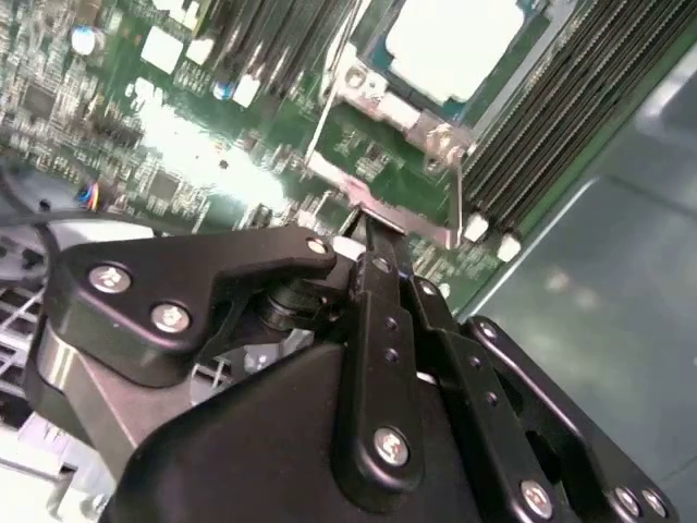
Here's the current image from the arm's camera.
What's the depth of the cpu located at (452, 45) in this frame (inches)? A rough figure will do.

approximately 7 in

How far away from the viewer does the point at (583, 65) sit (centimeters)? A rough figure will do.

approximately 18 cm

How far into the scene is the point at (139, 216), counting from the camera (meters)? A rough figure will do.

approximately 0.20 m

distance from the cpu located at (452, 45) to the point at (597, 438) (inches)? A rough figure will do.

approximately 6 in

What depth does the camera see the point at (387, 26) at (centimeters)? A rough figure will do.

approximately 17 cm

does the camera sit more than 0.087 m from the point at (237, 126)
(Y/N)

Y

